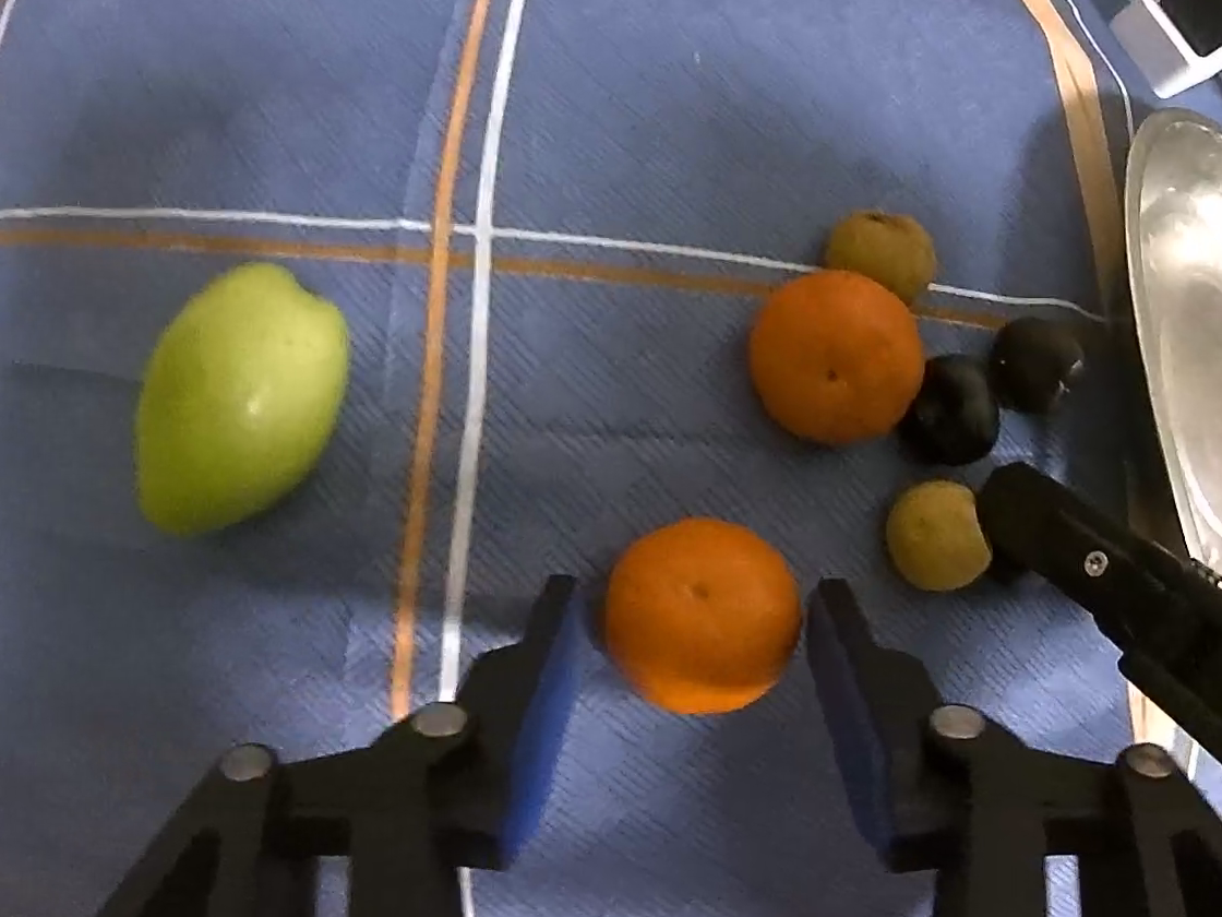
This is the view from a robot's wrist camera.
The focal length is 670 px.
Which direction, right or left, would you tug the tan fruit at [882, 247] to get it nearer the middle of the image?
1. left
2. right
1. left
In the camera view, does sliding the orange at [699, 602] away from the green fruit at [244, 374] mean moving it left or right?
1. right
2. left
1. right
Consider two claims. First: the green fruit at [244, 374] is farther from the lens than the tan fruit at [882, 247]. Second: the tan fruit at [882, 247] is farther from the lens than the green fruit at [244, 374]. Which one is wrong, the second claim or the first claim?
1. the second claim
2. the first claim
2. the first claim
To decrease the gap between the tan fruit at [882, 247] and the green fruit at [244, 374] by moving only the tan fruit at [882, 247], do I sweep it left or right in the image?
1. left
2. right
1. left
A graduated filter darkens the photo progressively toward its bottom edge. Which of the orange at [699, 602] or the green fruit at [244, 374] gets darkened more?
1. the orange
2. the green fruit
1. the orange
